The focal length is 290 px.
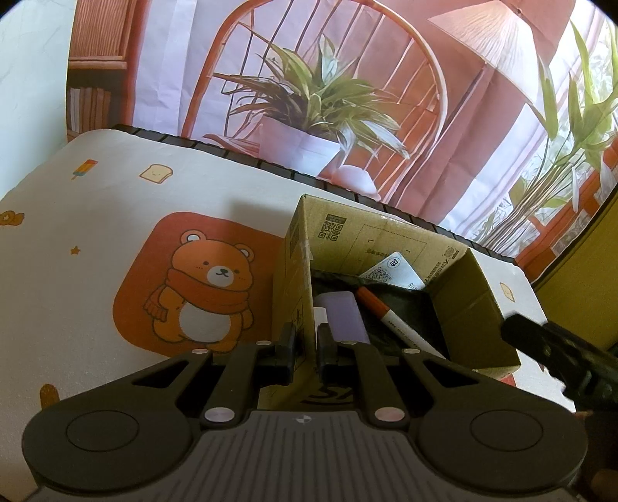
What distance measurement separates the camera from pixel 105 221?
0.264 metres

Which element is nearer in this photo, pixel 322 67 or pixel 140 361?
pixel 140 361

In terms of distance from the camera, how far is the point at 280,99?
40.7cm

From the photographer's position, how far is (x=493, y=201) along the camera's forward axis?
0.491 metres

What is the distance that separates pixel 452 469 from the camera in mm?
37

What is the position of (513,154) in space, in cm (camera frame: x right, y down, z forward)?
(38.6, -19.8, 40.7)

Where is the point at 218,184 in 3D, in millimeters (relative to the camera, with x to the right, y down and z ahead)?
(-123, -106, 379)

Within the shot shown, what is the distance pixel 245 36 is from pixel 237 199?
0.853 feet

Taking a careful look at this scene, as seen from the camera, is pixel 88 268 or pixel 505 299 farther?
pixel 505 299

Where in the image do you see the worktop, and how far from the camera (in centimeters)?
[77, 239], 23.3 centimeters

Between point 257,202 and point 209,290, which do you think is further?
point 257,202

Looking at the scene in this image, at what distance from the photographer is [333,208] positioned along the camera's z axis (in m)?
0.260

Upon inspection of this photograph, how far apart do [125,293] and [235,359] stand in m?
0.195

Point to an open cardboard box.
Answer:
(297, 270)

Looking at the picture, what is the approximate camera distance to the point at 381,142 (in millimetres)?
443

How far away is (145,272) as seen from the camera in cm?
24.6

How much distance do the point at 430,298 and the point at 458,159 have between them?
0.896 feet

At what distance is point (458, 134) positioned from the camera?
402 millimetres

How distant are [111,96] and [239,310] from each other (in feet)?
1.581
